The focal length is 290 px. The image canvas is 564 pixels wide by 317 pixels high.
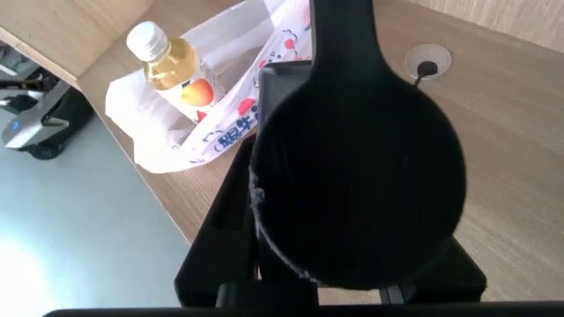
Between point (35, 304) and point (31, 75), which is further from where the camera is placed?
point (31, 75)

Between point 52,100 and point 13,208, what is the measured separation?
67.9 centimetres

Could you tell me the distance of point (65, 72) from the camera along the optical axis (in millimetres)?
623

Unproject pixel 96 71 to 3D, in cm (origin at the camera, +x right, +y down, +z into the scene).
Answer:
(-43.2, -19.9, 65.8)

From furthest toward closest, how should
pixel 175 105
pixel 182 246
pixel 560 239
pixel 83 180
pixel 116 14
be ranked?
1. pixel 83 180
2. pixel 182 246
3. pixel 116 14
4. pixel 175 105
5. pixel 560 239

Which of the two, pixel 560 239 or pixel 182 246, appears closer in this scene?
pixel 560 239

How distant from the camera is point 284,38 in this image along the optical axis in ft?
1.189

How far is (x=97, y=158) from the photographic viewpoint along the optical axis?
1573 millimetres

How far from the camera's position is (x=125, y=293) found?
3.872 feet

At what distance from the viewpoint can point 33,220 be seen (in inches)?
59.20

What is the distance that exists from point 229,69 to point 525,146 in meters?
0.416

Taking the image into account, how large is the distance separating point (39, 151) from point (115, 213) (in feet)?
2.003

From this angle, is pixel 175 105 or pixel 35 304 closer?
pixel 175 105

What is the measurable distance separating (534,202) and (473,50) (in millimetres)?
221

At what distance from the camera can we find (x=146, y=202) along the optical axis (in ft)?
4.452

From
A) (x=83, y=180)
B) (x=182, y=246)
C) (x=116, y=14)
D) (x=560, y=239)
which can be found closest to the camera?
(x=560, y=239)

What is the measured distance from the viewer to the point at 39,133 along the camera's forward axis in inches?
56.64

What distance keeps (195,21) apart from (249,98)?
382 millimetres

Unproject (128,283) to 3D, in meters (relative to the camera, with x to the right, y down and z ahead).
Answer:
(-0.650, 0.532, 1.196)

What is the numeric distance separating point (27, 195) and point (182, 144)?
1804 mm

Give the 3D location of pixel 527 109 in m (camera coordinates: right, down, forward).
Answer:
(0.291, -0.057, 0.337)

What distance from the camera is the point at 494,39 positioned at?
38.4 cm

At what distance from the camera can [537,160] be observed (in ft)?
1.015
